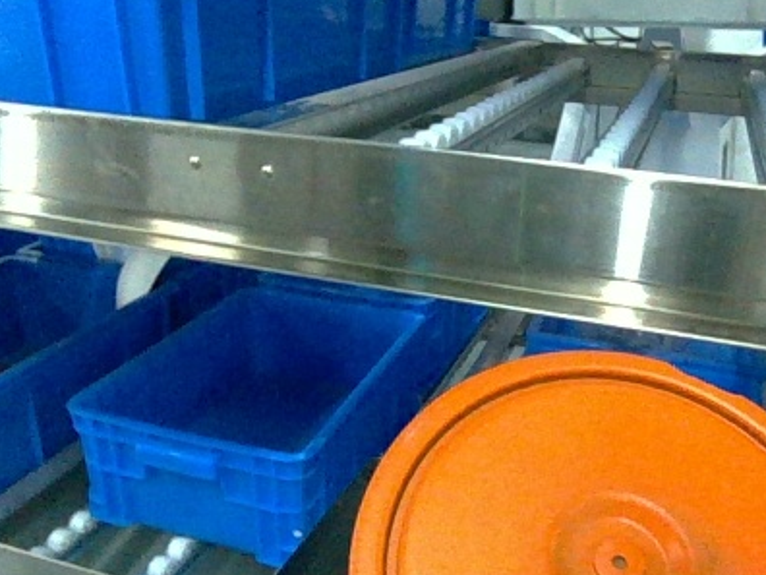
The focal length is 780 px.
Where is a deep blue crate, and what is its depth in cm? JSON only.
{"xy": [260, 368], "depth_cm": 134.6}
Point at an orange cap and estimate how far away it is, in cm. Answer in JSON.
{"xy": [596, 554], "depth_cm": 6.6}
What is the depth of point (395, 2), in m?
0.900
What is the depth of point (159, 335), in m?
1.292
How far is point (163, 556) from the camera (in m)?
0.947
